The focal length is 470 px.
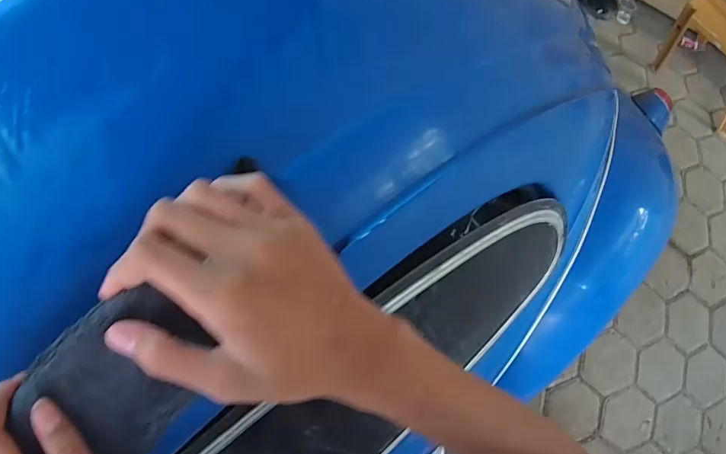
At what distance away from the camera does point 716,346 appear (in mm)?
1258

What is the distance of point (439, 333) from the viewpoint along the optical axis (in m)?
0.445

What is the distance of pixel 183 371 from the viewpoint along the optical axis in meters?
0.189

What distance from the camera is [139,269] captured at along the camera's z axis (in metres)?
0.187

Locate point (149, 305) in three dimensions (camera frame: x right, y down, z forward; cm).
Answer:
(-9.8, 3.4, 19.7)

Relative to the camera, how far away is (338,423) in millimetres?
399

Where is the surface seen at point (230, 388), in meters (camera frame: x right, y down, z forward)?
(-0.059, 0.071, 0.193)

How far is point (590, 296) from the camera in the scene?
31.25 inches

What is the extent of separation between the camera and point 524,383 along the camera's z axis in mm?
812

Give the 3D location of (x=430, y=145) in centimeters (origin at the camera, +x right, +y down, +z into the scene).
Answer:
(5.0, -6.0, 33.8)

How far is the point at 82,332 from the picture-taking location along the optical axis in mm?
189

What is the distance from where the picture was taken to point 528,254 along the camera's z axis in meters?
0.504
